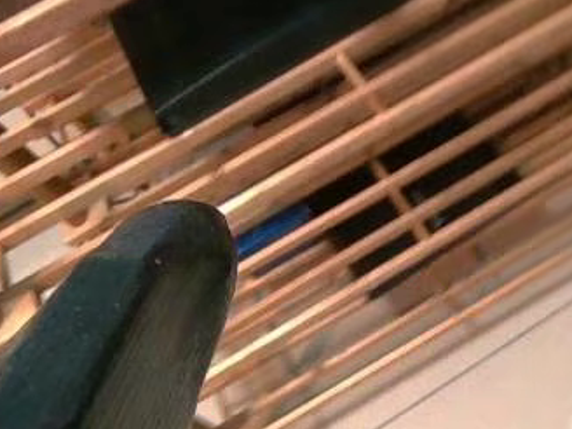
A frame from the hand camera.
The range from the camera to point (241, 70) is 461 millimetres.
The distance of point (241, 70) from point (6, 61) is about 183 millimetres.
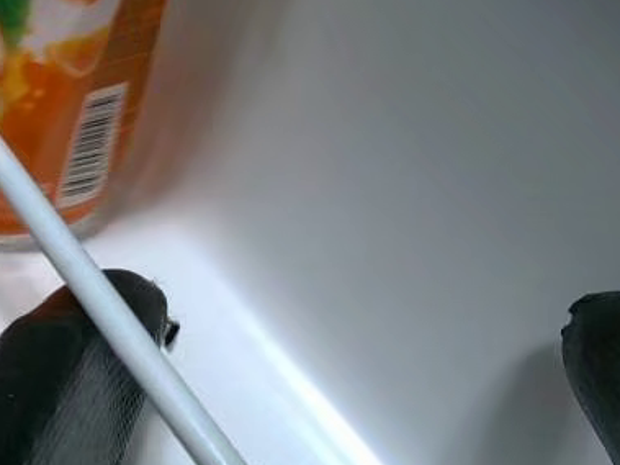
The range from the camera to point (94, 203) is 140 millimetres.
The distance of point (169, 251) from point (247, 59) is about 46 millimetres.
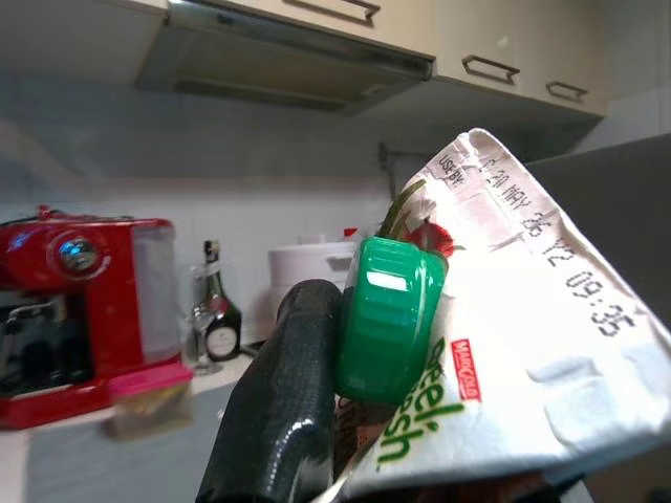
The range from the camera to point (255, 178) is 1015 millimetres.
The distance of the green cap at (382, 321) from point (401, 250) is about 13 millimetres.
